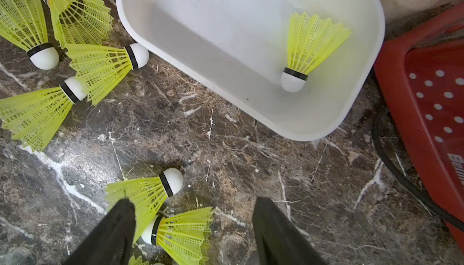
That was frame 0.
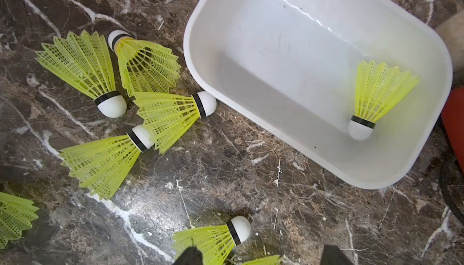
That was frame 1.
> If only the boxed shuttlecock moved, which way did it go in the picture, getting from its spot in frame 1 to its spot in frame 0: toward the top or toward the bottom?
Toward the top.
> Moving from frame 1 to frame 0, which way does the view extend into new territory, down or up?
Down.
